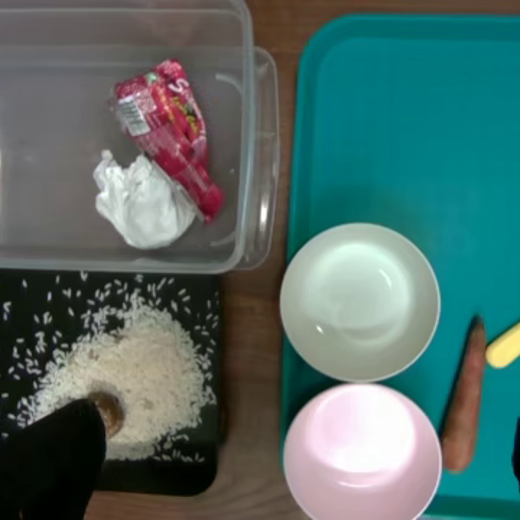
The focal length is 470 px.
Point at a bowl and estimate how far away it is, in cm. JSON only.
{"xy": [358, 291], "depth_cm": 38.6}
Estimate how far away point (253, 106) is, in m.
0.305
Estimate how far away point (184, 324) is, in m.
0.411
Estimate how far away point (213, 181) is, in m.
0.363
